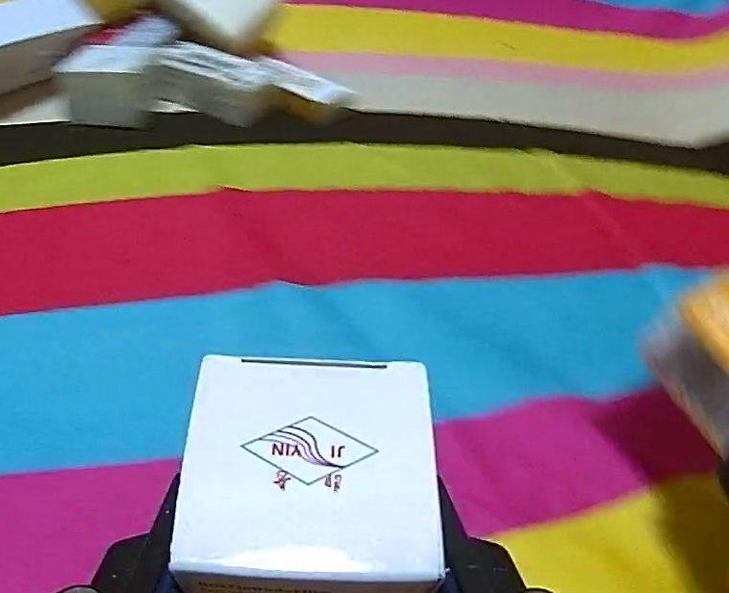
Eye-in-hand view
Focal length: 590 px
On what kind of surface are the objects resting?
The objects are resting on a fabric with brightly coloured stripes.
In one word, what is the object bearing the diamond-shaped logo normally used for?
Packaging
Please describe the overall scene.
A white box with a diamond-shaped logo is in the foreground, between the dark parts of a gripper. Behind it lies a multicoloured striped cloth, with a cluster of mostly white boxes at the upper left. A blurred orange and grey object is partly visible at the right edge.
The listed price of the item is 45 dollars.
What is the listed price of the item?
The listed price of the item is 45 dollars.
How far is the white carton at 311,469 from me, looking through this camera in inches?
3.6 inches
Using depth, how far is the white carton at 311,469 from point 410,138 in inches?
10.4 inches
